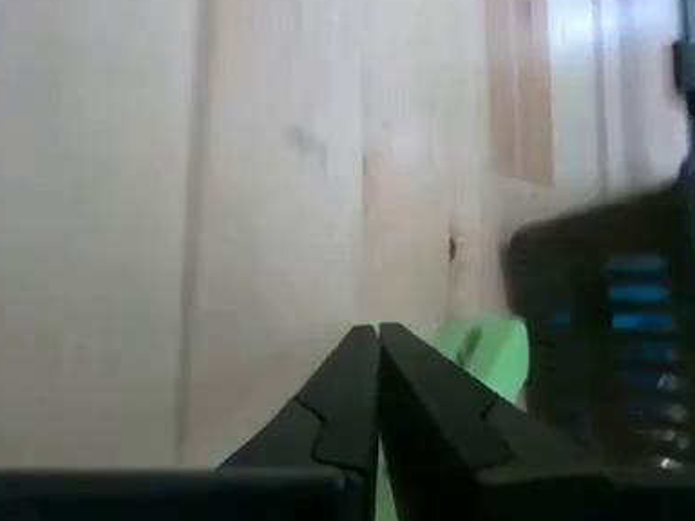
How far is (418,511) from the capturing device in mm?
79

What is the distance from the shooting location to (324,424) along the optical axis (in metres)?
0.068

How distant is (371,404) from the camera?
0.075m

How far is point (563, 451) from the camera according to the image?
0.210 ft

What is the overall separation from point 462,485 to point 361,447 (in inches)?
0.44

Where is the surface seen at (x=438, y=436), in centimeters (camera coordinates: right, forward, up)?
(1.1, 6.9, -2.1)

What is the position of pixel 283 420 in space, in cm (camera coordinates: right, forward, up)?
(-0.8, 6.9, -1.9)

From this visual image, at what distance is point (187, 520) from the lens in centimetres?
3.5

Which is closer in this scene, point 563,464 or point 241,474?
point 241,474

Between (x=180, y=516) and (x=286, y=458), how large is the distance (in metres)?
0.027

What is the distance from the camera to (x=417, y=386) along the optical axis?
0.080m

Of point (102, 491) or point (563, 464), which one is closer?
point (102, 491)

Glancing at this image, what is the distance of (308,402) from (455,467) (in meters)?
0.020

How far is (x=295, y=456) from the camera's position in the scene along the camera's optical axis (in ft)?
0.200

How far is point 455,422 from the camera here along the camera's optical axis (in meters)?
0.070

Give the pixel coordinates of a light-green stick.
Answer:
[485, 359]

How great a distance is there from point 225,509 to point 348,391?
44 mm
